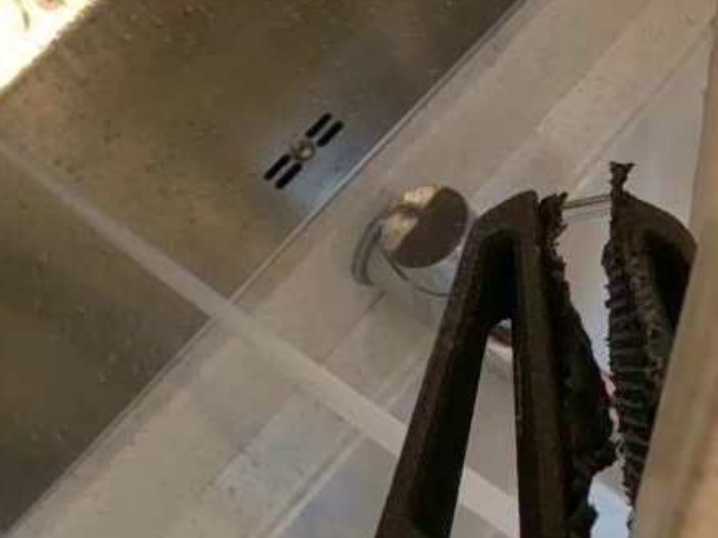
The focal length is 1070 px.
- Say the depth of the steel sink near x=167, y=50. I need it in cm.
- Looks like 61.1 centimetres.
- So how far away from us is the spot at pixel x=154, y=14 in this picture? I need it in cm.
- Around 62.3 centimetres.
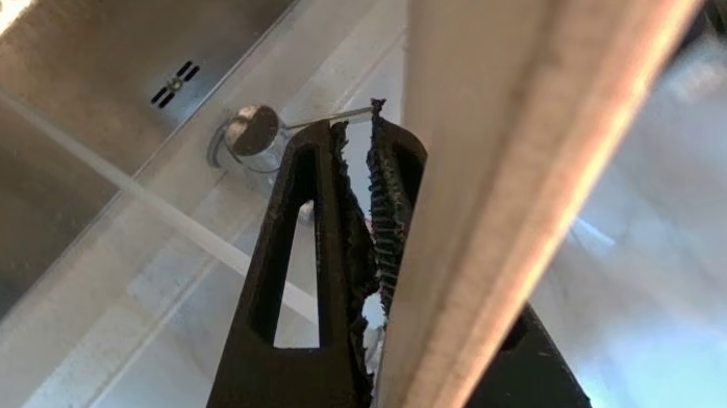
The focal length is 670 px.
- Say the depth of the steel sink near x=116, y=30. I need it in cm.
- Looks like 56.8 centimetres.
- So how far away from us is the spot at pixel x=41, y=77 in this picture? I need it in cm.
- Around 55.0 centimetres.
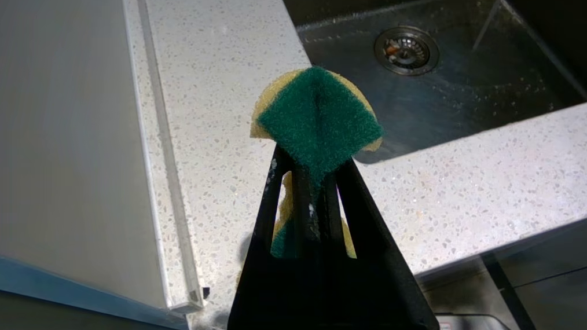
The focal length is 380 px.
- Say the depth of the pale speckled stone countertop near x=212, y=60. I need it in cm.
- Looks like 39.3 centimetres.
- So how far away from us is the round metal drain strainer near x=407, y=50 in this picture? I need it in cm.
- Around 70.6 centimetres.
